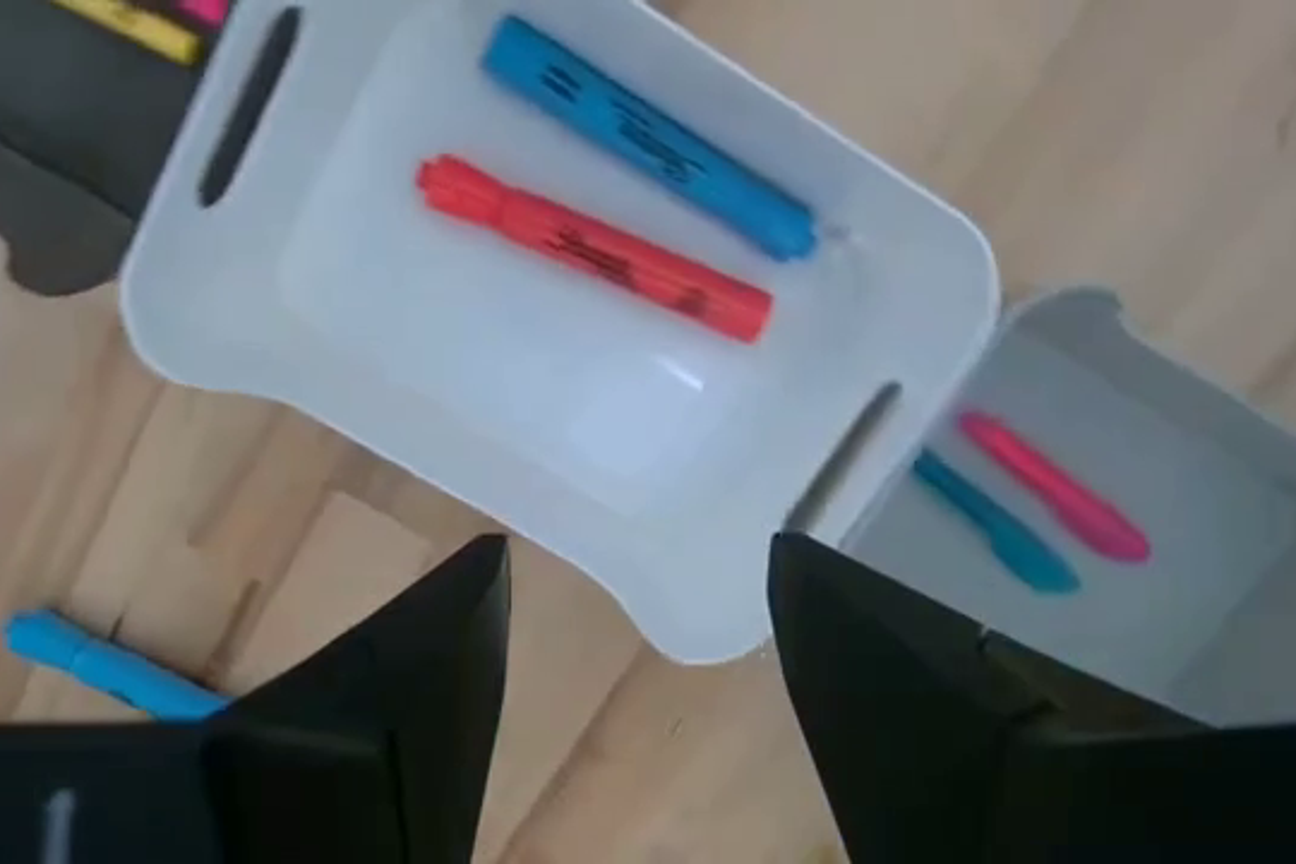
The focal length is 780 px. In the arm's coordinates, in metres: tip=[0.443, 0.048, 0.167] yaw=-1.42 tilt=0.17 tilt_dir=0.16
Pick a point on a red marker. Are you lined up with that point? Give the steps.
Red marker: at (594, 248)
Where the gripper would land: (607, 409)
Error right in the image ≈ -0.005 m
Error up in the image ≈ 0.054 m
Image right, in the arm's axes = (cos(yaw), sin(yaw)) = (cos(-1.42), sin(-1.42)) = (0.150, -0.989)
Image up, in the arm's axes = (-sin(yaw), cos(yaw)) = (0.989, 0.150)
Move = error right × image right + error up × image up = -0.005 × (0.150, -0.989) + 0.054 × (0.989, 0.150) = (0.053, 0.013) m
Goal = tip + move = (0.443, 0.048) + (0.053, 0.013) = (0.496, 0.061) m
Length of the move = √(0.053² + 0.013²) = 0.055 m
Lined up (within 0.02 m)? 0.055 ≥ 0.02, so no
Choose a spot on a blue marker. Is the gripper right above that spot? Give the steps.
Blue marker: at (646, 138)
Where the gripper would land: (607, 409)
Error right in the image ≈ 0.011 m
Error up in the image ≈ 0.087 m
Image right, in the arm's axes = (cos(yaw), sin(yaw)) = (cos(-1.42), sin(-1.42)) = (0.150, -0.989)
Image up, in the arm's axes = (-sin(yaw), cos(yaw)) = (0.989, 0.150)
Move = error right × image right + error up × image up = 0.011 × (0.150, -0.989) + 0.087 × (0.989, 0.150) = (0.088, 0.002) m
Goal = tip + move = (0.443, 0.048) + (0.088, 0.002) = (0.531, 0.050) m
Length of the move = √(0.088² + 0.002²) = 0.088 m
Lined up (within 0.02 m)? 0.088 ≥ 0.02, so no
